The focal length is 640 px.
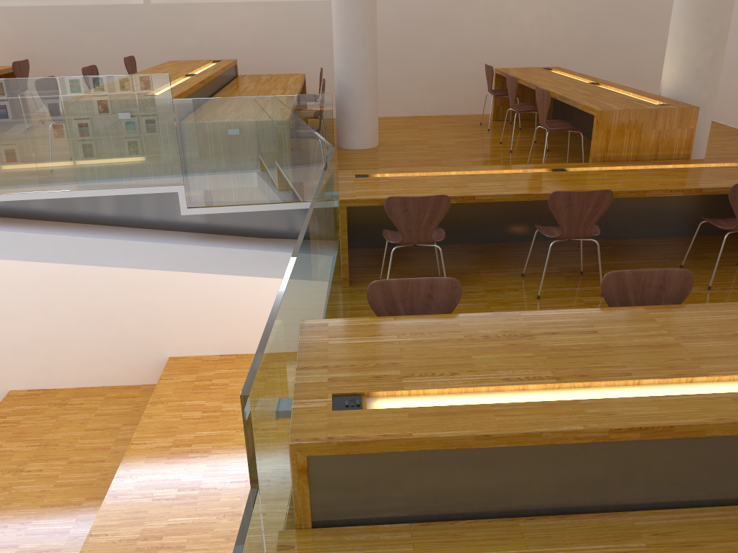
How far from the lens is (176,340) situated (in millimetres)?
9266

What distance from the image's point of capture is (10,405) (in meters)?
9.08

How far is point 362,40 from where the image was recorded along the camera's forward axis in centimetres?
601

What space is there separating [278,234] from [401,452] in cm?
344

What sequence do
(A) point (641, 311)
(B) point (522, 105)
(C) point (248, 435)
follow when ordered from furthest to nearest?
(B) point (522, 105) → (A) point (641, 311) → (C) point (248, 435)

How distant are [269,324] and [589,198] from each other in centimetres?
241

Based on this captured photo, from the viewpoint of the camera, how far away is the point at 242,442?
24.7 feet

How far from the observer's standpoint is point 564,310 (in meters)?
2.51

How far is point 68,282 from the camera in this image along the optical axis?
29.0ft

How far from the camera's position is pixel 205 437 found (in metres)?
7.62

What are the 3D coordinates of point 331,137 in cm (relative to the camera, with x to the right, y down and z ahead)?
(-27, -100, 458)

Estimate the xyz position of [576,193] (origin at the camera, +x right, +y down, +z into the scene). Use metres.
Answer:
(1.22, -0.49, 3.74)

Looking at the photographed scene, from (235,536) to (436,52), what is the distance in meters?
5.95

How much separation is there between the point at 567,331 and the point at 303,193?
2.78 m

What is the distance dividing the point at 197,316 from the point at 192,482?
112 inches

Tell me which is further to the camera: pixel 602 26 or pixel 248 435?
pixel 602 26

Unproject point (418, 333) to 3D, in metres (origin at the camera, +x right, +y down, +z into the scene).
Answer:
(0.18, 0.21, 2.36)

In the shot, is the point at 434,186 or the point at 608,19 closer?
the point at 434,186

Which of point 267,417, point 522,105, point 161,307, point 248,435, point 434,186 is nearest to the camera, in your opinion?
point 248,435

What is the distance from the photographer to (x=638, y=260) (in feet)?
15.0

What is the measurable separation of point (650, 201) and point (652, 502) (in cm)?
342

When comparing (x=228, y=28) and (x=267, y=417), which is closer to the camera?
(x=267, y=417)

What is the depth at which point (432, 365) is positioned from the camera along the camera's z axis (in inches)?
84.8
